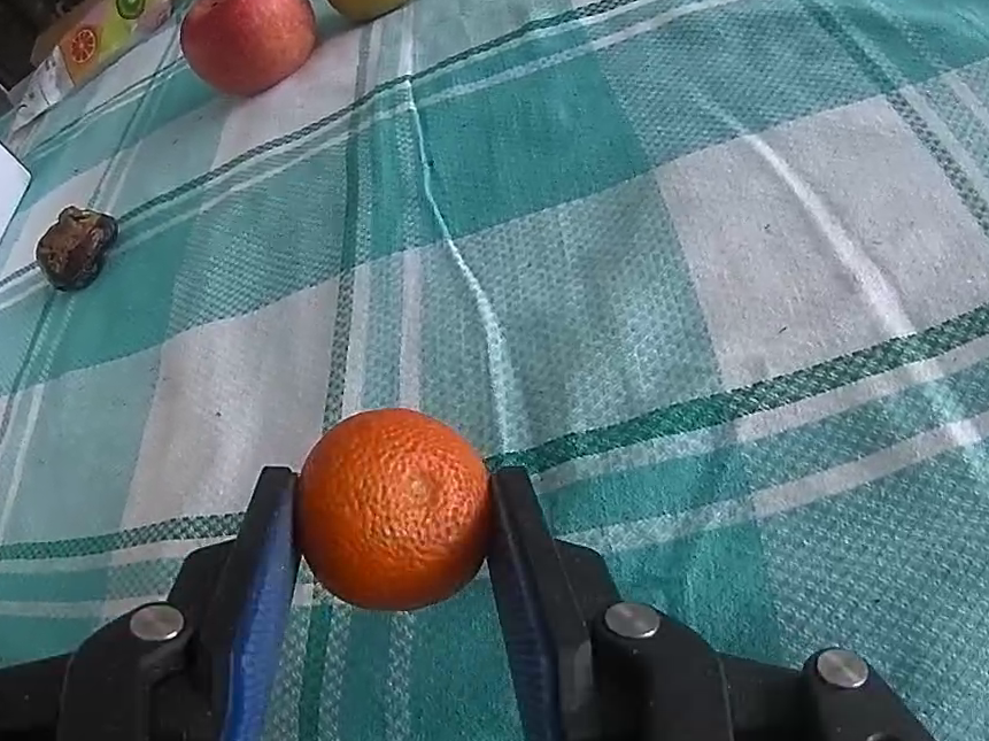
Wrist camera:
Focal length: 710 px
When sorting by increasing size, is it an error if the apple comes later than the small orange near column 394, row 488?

No.

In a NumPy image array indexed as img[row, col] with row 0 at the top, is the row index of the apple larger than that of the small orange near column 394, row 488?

No.

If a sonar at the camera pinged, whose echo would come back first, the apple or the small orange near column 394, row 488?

The small orange.

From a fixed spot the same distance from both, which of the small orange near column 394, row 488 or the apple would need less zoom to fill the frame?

The apple.

